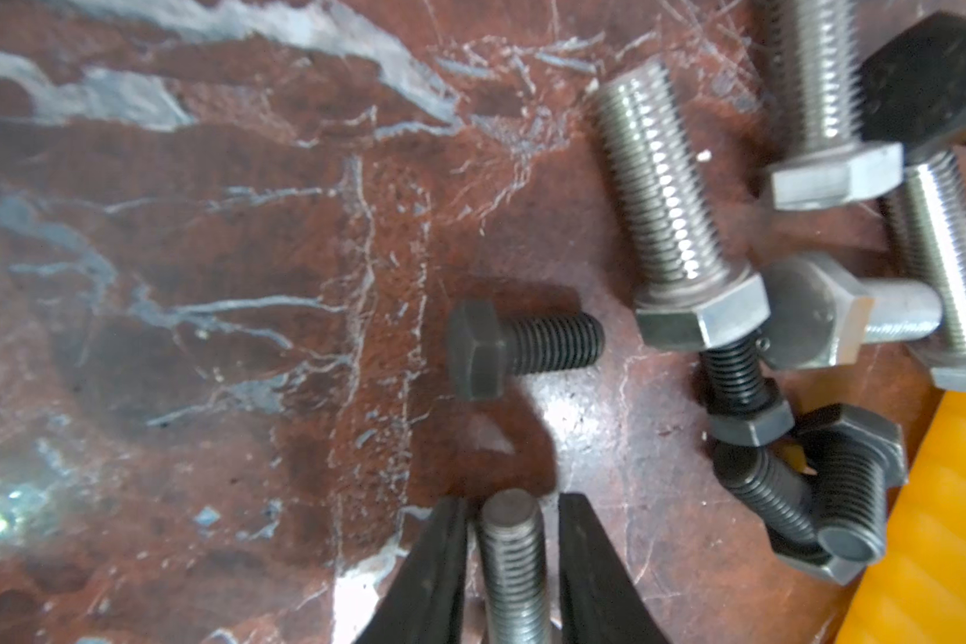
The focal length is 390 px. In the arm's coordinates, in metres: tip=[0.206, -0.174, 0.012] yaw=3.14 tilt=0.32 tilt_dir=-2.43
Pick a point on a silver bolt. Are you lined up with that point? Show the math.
Silver bolt: pixel (511, 562)
Spot straight below the gripper: (512, 515)
Offset right in the picture ≈ -0.002 m
Offset up in the picture ≈ -0.006 m
Picture right, in the arm's axes = (cos(yaw), sin(yaw)) = (cos(3.14), sin(3.14)) = (-1.000, 0.002)
Picture up, in the arm's axes = (-sin(yaw), cos(yaw)) = (-0.002, -1.000)
Move = offset right · picture right + offset up · picture up = -0.002 · (-1.000, 0.002) + (-0.006) · (-0.002, -1.000) = (0.002, 0.006) m
Target = tip + move = (0.206, -0.174) + (0.002, 0.006) = (0.208, -0.168) m
Distance to move = √(0.002² + 0.006²) = 0.006 m
Lined up (within 0.02 m)? 0.006 < 0.02, so yes
